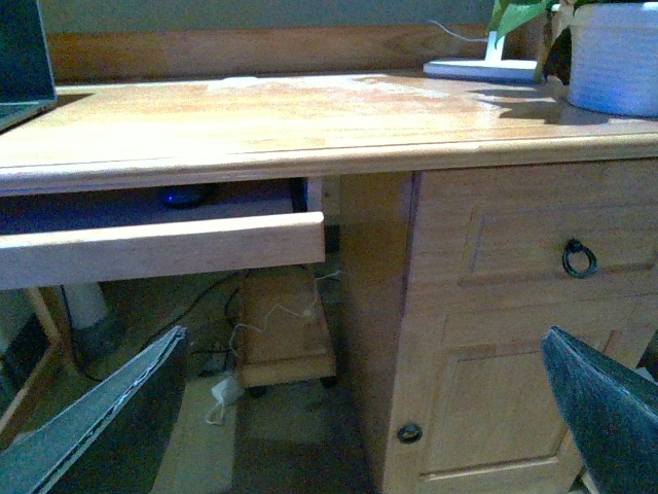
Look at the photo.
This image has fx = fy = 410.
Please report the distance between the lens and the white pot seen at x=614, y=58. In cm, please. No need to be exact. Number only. 47
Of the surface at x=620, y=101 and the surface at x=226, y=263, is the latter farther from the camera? no
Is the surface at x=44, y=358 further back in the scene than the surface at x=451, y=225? yes
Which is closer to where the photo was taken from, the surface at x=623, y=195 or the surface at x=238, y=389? surface at x=623, y=195
